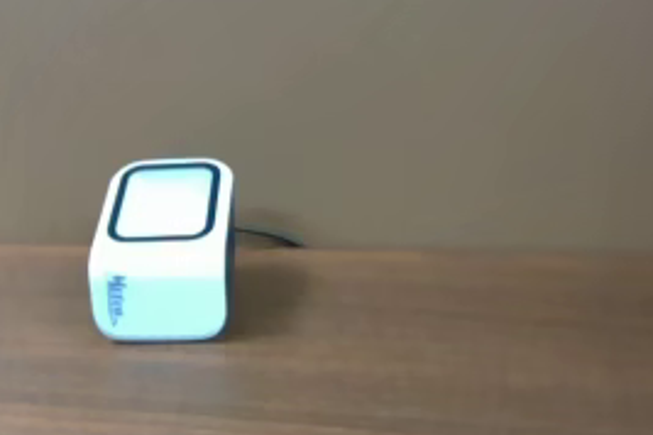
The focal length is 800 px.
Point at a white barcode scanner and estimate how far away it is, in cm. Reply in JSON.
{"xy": [162, 233], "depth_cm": 52.2}
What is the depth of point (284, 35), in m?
0.58
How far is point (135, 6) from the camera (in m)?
0.59
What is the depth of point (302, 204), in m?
0.64
